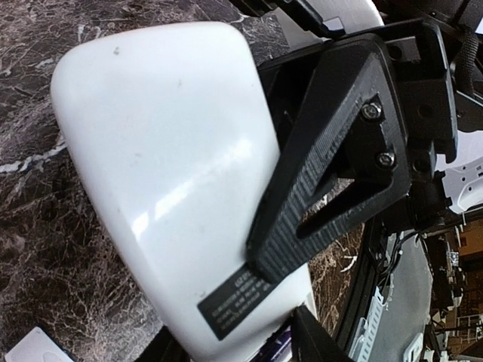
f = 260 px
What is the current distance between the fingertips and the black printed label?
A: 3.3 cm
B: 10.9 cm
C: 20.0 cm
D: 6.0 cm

A

